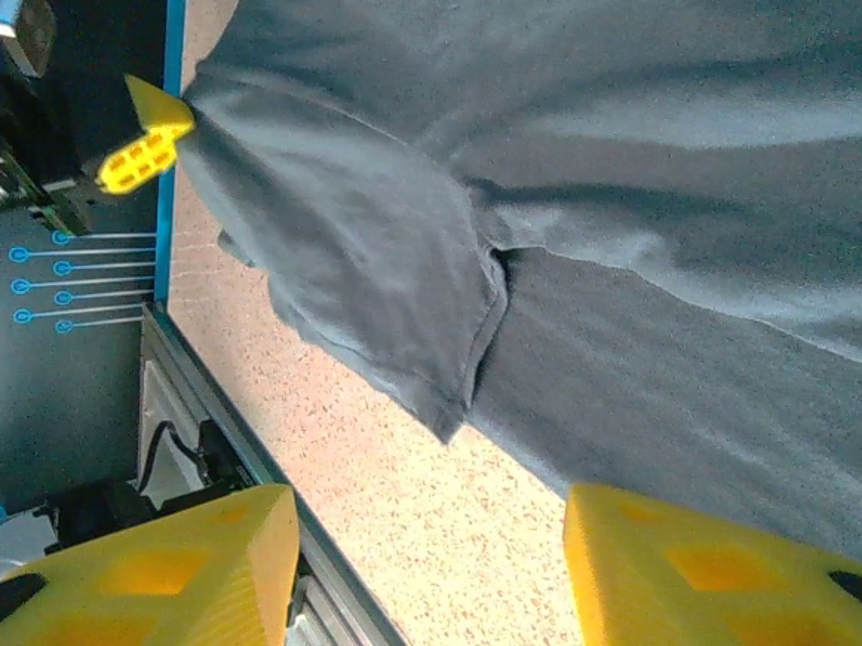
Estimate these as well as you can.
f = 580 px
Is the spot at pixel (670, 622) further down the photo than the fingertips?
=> Yes.
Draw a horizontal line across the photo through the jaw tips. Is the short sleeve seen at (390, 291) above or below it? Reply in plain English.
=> In the photo, the short sleeve seen at (390, 291) is above the jaw tips.
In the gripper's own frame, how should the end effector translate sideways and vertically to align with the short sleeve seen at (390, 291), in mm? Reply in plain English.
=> Go 19 millimeters left and 66 millimeters down.
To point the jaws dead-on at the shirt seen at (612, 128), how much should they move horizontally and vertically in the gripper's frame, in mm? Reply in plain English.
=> It's 68 millimeters right and 33 millimeters up.
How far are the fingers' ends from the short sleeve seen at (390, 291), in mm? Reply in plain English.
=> Looks like 226 millimeters.
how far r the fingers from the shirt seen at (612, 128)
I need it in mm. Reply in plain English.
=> About 167 millimeters.
